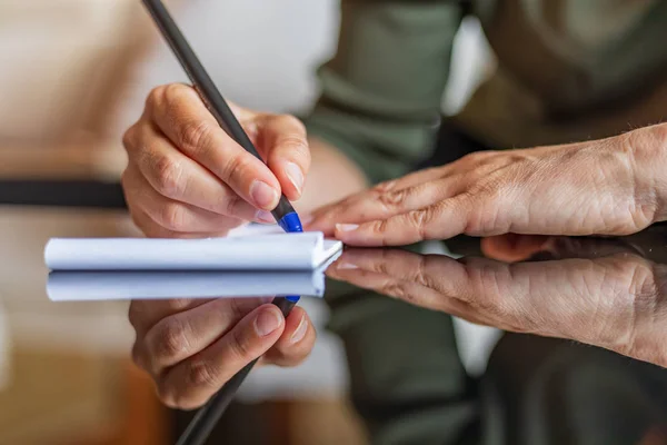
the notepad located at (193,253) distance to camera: 47.1 centimeters
